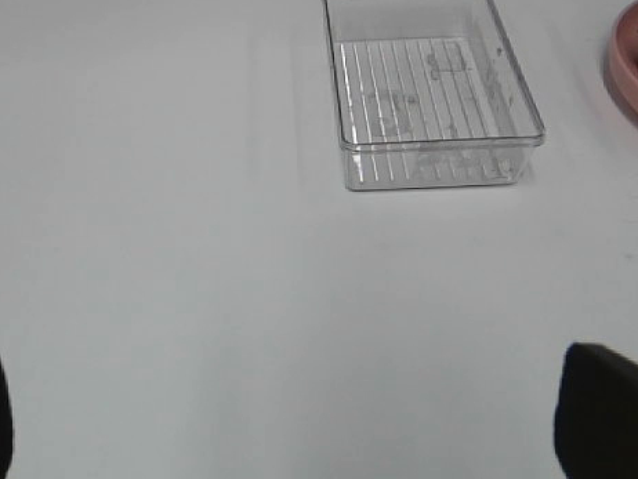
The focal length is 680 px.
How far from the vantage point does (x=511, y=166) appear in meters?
0.478

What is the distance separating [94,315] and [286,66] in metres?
0.268

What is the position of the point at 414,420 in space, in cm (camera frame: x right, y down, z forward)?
(5.2, 9.8, 37.6)

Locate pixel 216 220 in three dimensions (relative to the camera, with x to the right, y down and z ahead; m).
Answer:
(-0.070, -0.013, 0.460)

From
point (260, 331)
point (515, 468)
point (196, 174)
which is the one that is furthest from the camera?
point (196, 174)

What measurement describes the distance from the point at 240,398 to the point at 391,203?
0.570 ft

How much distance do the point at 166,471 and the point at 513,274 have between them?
0.785 feet

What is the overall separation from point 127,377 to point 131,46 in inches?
12.42

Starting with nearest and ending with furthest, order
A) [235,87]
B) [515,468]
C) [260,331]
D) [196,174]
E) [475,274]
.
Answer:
[515,468]
[260,331]
[475,274]
[196,174]
[235,87]

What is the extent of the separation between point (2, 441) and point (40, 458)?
271mm

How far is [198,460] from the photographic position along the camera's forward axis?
14.15 inches

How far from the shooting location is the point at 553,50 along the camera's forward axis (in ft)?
1.914

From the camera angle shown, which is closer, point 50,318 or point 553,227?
point 50,318

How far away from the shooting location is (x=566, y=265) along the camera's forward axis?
445 mm

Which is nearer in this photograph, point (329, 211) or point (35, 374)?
point (35, 374)

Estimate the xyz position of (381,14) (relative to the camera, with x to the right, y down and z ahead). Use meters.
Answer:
(0.053, -0.190, 0.574)

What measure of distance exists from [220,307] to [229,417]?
7.2 centimetres

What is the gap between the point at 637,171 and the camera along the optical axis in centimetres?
49.7

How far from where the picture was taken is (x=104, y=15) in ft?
1.982

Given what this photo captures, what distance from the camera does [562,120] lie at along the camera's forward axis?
20.83 inches

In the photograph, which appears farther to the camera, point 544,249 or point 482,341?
point 544,249

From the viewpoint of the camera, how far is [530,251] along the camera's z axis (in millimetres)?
451

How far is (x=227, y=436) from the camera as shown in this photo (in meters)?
0.368
